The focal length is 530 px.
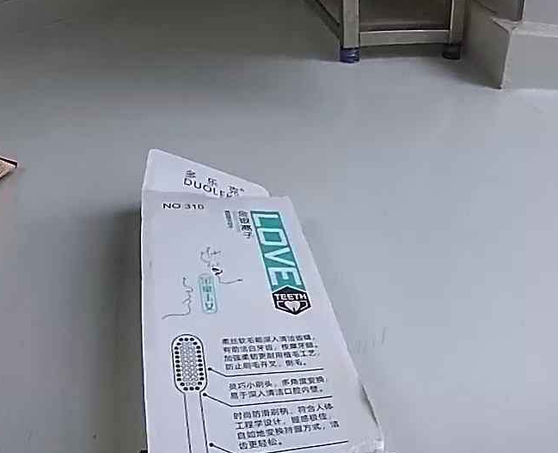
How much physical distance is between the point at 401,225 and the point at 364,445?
0.11 metres

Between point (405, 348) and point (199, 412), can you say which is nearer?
point (199, 412)

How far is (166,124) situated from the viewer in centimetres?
27.6

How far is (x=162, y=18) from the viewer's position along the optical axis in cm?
42.6

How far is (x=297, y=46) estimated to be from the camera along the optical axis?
1.138 ft

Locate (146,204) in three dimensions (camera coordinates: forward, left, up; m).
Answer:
(0.169, 0.043, 0.008)

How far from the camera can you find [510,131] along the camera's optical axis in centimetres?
25.8

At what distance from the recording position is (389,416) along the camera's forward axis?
5.60 inches

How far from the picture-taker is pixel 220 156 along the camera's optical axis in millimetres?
247

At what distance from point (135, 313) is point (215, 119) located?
0.13 m

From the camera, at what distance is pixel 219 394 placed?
0.12 metres

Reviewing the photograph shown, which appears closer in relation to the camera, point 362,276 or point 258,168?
point 362,276

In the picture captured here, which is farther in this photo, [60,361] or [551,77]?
[551,77]

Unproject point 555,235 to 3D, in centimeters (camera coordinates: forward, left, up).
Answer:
(19.8, -11.3, 0.1)

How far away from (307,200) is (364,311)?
62 millimetres

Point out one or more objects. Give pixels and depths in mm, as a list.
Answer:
- torn toothbrush package (239, 329): 135 mm

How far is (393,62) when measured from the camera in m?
0.32
